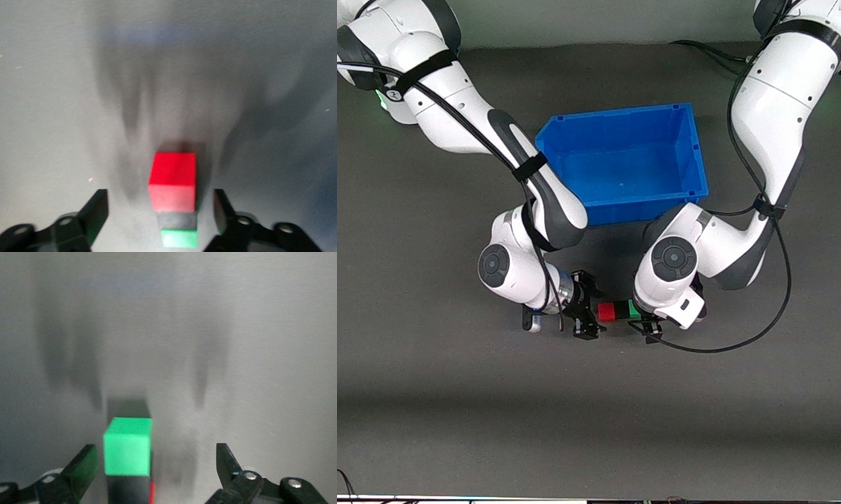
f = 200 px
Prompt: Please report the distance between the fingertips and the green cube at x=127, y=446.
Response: roughly 2.8 centimetres

